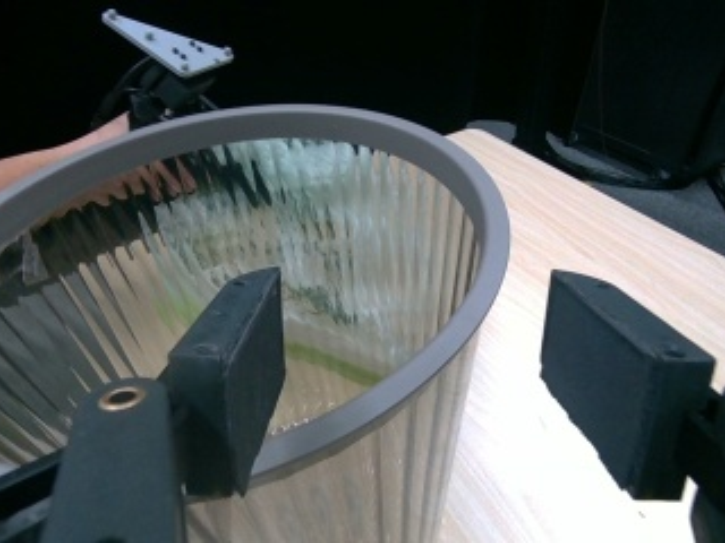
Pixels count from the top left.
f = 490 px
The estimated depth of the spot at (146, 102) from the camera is 381 millimeters.
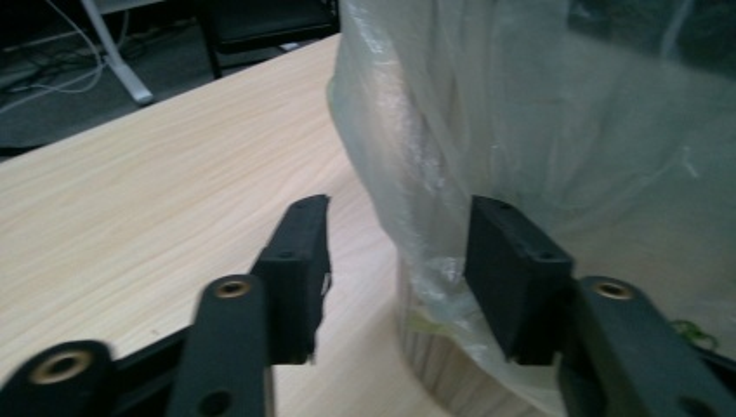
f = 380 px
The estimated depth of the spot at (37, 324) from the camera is 284 millimeters.
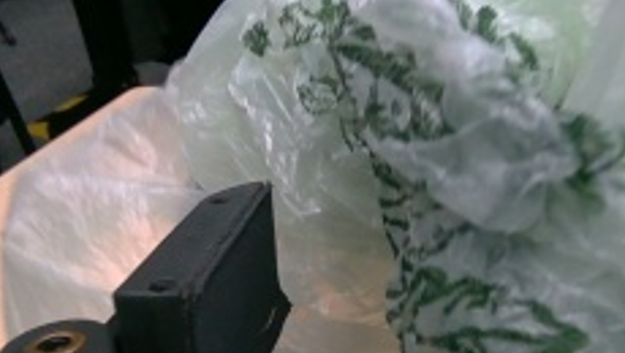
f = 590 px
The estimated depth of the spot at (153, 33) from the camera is 1791 millimeters.
